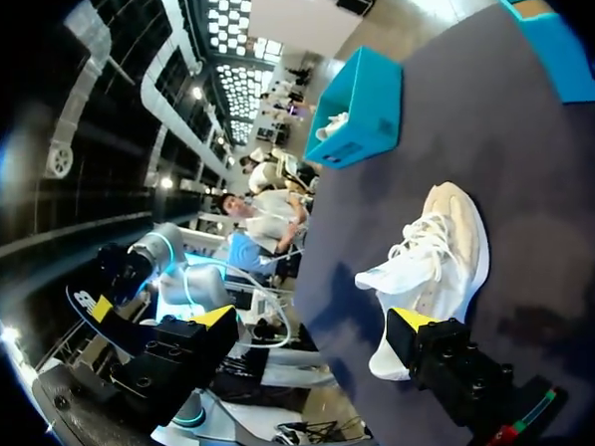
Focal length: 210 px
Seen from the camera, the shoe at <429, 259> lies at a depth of 19.7 centimetres.
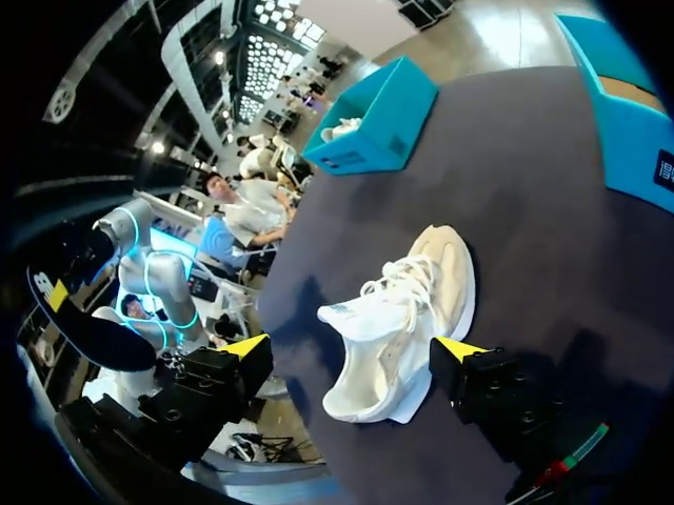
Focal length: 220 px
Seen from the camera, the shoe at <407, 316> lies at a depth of 21.4 centimetres.
